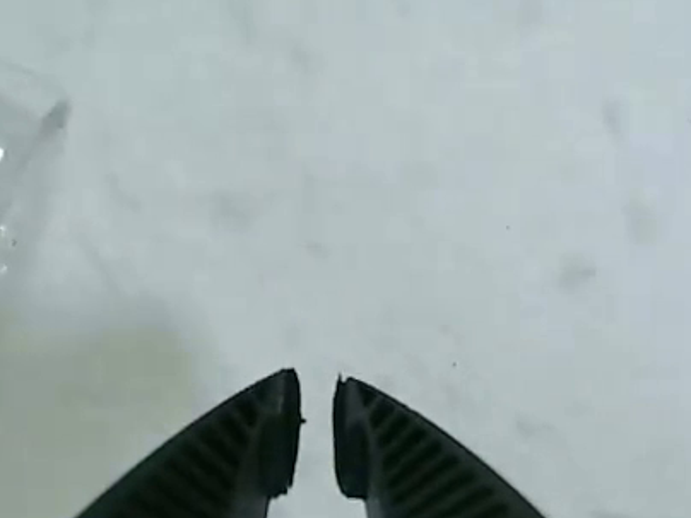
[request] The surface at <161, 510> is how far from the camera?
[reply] It's about 0.100 m away.
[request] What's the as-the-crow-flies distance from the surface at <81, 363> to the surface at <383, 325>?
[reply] Around 0.065 m, point to point.
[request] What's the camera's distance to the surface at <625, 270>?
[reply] I'd say 0.189 m.
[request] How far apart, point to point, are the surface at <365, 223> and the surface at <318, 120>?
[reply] ~0.024 m
